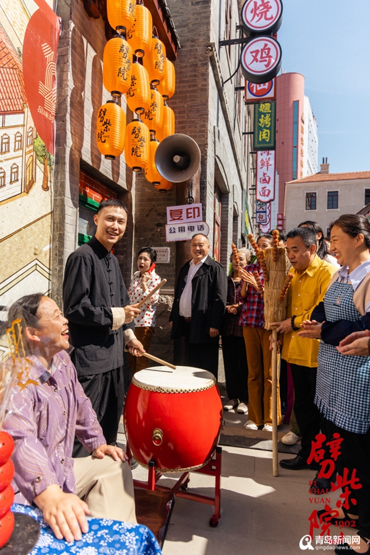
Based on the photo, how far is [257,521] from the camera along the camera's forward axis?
234 cm

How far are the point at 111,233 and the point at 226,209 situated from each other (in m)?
8.42

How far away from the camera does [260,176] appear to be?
15.4 m

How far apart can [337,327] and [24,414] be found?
178 centimetres

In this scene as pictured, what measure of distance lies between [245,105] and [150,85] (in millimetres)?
12896

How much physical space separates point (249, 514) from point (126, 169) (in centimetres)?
511

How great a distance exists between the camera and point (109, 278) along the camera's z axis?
2693mm

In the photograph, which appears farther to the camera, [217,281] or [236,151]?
[236,151]

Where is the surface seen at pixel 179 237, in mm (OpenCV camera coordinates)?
(-92, -642, 5668)

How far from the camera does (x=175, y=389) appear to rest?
215 centimetres

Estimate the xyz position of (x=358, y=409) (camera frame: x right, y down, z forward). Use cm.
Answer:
(103, 78, 208)

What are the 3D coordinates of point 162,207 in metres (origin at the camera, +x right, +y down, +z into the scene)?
(-0.40, -1.24, 6.20)

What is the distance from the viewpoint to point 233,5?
10.5 meters

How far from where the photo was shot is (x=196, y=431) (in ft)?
7.04

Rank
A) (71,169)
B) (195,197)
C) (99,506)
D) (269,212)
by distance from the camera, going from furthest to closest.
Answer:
1. (269,212)
2. (195,197)
3. (71,169)
4. (99,506)

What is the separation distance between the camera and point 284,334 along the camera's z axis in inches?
138

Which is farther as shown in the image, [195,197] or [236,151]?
[236,151]

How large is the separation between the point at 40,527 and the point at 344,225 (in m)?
2.17

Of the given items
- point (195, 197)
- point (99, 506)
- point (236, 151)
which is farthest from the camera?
point (236, 151)

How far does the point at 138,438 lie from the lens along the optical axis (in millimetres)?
2209

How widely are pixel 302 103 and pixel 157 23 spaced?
44097 millimetres

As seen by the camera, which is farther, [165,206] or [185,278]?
[165,206]

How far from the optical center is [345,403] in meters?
2.14
